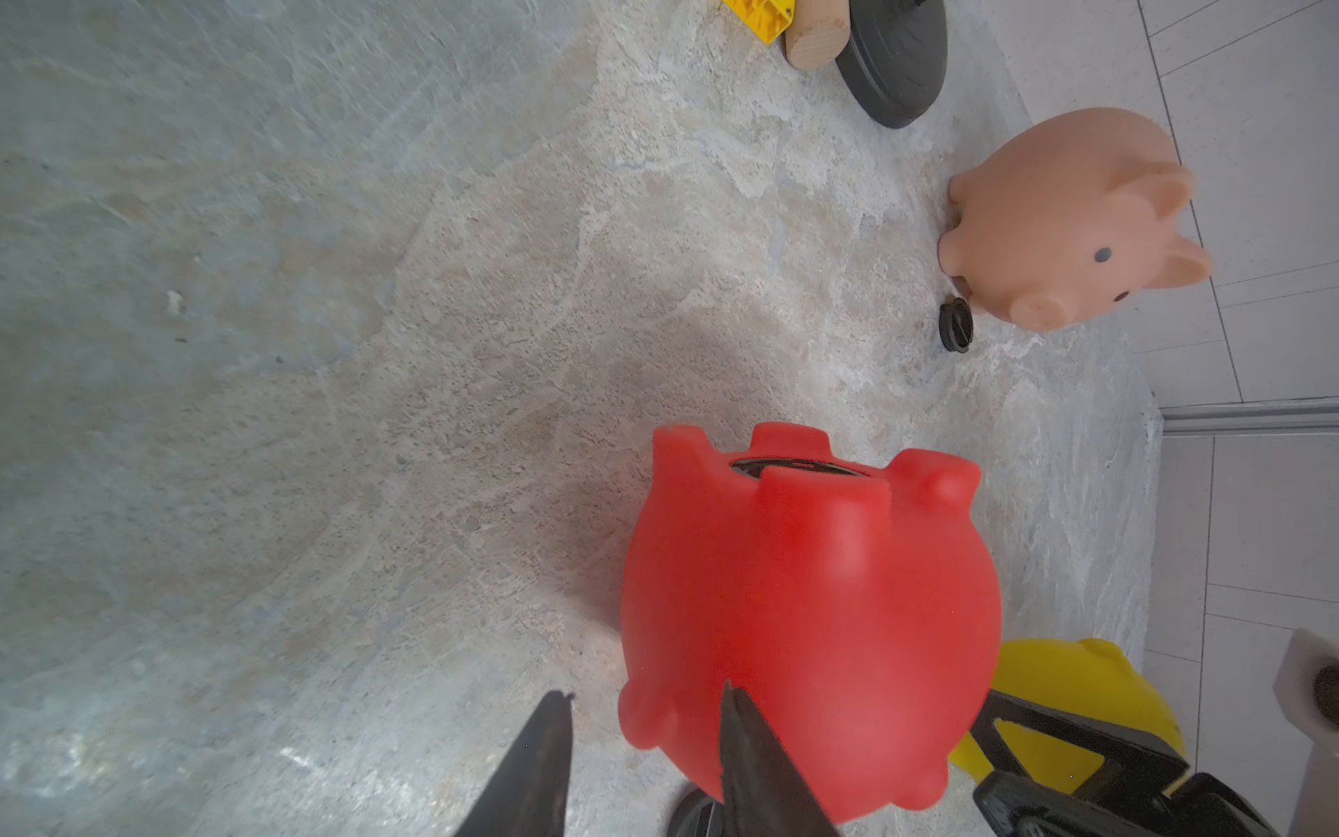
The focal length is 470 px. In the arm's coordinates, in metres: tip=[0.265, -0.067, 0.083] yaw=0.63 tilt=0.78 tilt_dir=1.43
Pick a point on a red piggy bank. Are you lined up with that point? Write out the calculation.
Red piggy bank: at (811, 582)
Spot straight below the gripper: (525, 614)
Offset right in the picture ~ 0.031 m
Offset up in the picture ~ 0.022 m
Picture right, in the arm's axes = (cos(yaw), sin(yaw)) = (cos(0.63), sin(0.63)) = (0.808, 0.589)
Picture up, in the arm's axes = (-sin(yaw), cos(yaw)) = (-0.589, 0.808)
Move = offset right * picture right + offset up * picture up = 0.031 * (0.808, 0.589) + 0.022 * (-0.589, 0.808) = (0.012, 0.036) m
Target = tip + move = (0.265, -0.067) + (0.012, 0.036) = (0.277, -0.031) m
Distance to move = sqrt(0.012**2 + 0.036**2) = 0.038 m
Lined up (within 0.02 m)? 0.038 >= 0.02, so no
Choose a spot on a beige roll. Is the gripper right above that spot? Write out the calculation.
Beige roll: at (820, 27)
Spot straight below the gripper: (525, 614)
Offset right in the picture ~ 0.123 m
Offset up in the picture ~ 0.232 m
Picture right, in the arm's axes = (cos(yaw), sin(yaw)) = (cos(0.63), sin(0.63)) = (0.808, 0.589)
Picture up, in the arm's axes = (-sin(yaw), cos(yaw)) = (-0.589, 0.808)
Move = offset right * picture right + offset up * picture up = 0.123 * (0.808, 0.589) + 0.232 * (-0.589, 0.808) = (-0.037, 0.260) m
Target = tip + move = (0.265, -0.067) + (-0.037, 0.260) = (0.228, 0.193) m
Distance to move = sqrt((-0.037)**2 + 0.260**2) = 0.263 m
Lined up (within 0.02 m)? 0.263 >= 0.02, so no
